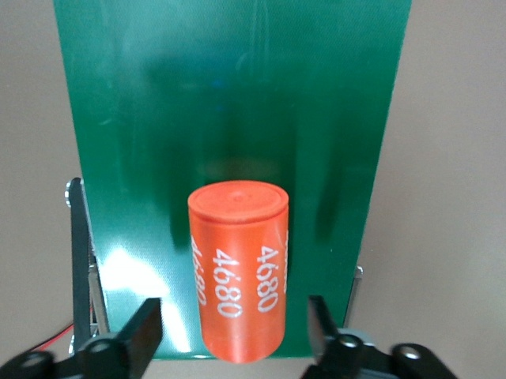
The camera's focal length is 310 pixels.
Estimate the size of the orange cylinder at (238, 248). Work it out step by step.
True span ≈ 8.8 cm
Opposite edges: (238, 181), (238, 362)
Apparent span = 362 - 181 = 181 px
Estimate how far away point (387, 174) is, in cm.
23.5
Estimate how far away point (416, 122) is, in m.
0.22
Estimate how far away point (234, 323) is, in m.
0.14
